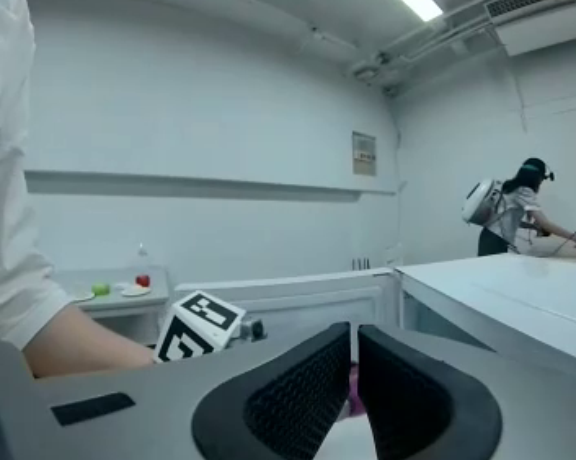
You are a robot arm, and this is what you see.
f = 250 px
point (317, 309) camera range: 0.37 m
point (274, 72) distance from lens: 2.33 m
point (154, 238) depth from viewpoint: 2.06 m
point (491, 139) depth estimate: 2.00 m
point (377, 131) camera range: 3.05 m
